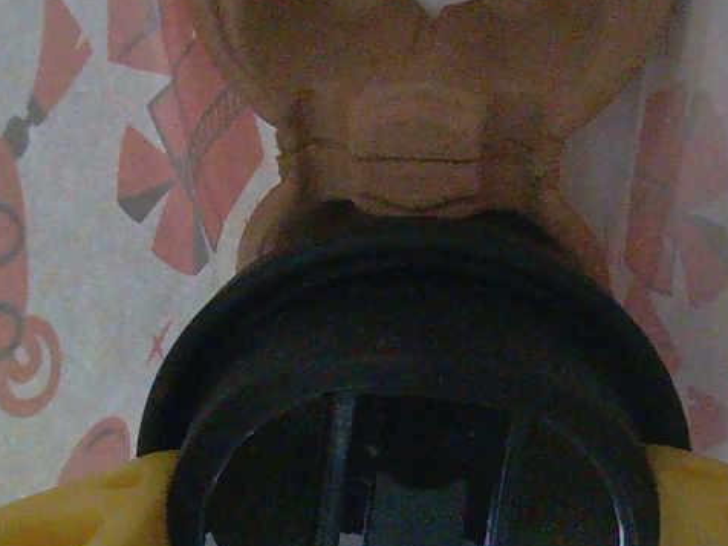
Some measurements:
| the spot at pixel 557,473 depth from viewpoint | 75 mm. |
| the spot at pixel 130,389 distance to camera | 124 mm. |
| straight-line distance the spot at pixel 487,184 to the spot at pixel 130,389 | 81 mm. |
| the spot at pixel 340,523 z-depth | 79 mm. |
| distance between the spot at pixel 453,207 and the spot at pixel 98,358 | 72 mm. |
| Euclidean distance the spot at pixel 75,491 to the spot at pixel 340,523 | 35 mm. |
